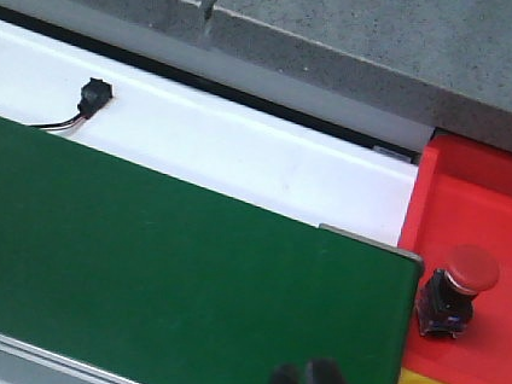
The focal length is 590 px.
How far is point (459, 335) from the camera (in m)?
0.466
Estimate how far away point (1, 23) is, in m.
0.588
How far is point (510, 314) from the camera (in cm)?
49.1
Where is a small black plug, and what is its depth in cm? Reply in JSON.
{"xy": [98, 92], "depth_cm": 53.9}
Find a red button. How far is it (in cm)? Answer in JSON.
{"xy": [470, 266], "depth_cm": 41.1}
